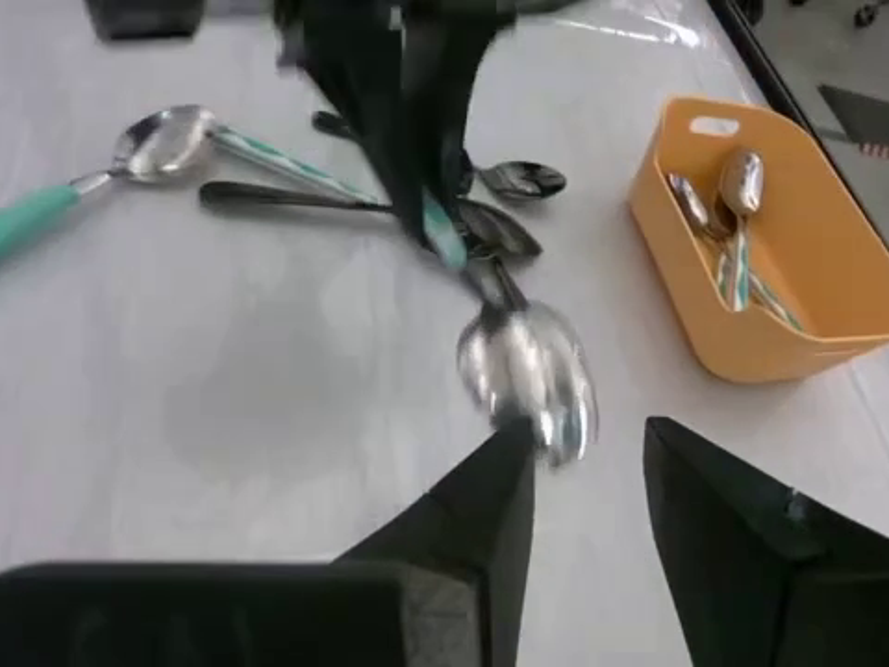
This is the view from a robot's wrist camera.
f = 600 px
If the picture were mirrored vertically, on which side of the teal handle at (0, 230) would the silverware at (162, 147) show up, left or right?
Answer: right
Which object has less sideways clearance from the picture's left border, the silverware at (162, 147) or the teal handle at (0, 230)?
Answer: the teal handle
